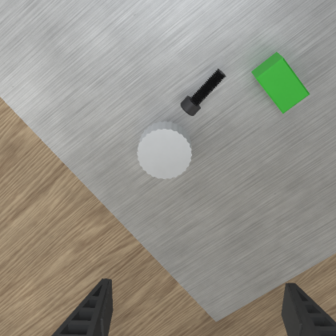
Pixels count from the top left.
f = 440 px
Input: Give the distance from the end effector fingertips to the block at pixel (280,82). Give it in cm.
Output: roughly 28.4 centimeters
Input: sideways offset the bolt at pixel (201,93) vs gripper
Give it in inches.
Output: Just about 0.6 inches right.
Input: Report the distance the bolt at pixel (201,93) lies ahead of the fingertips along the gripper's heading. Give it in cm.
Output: Around 28.9 centimeters to go.
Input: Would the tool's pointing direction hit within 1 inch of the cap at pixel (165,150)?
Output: No.
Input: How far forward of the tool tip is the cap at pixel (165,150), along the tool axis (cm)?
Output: 28.0 centimeters from the fingertips.
